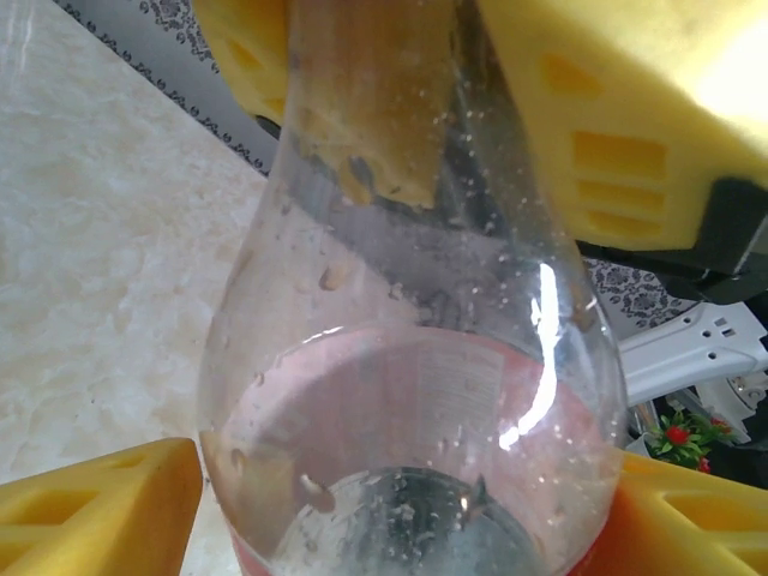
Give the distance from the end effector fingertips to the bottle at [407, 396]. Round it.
3 cm
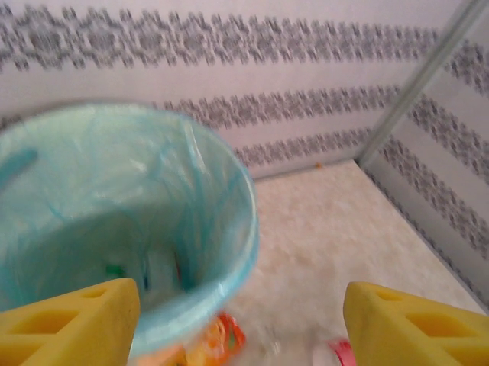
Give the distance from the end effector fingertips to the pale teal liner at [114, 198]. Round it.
39 cm
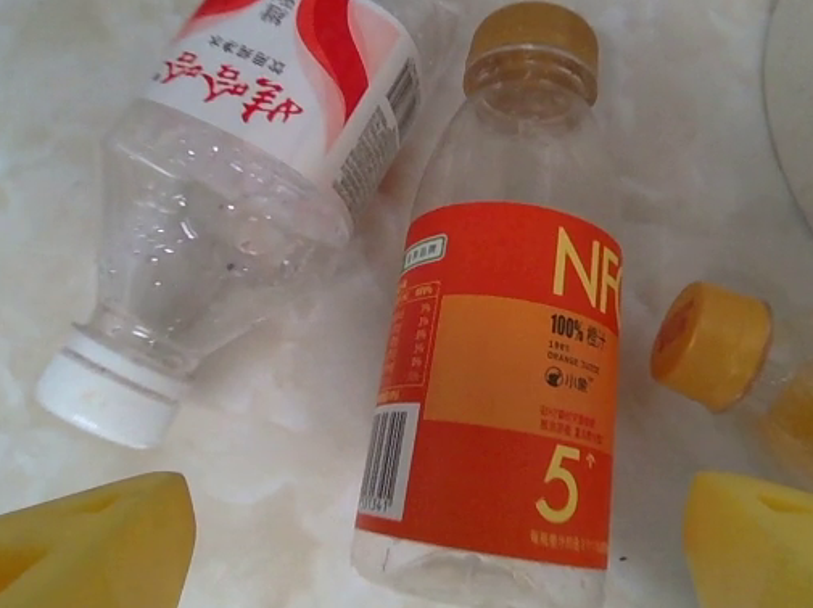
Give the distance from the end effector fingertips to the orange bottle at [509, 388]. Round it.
4 cm
